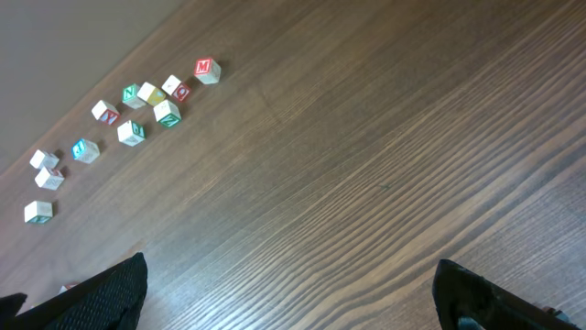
The point at (x=33, y=250) sits 546 mm from the camera.
Between the point at (x=457, y=274) and the point at (x=550, y=106), the greater distance from the camera belongs to the point at (x=550, y=106).
From where the picture was taken, the point at (x=253, y=92) is about 484 mm away.
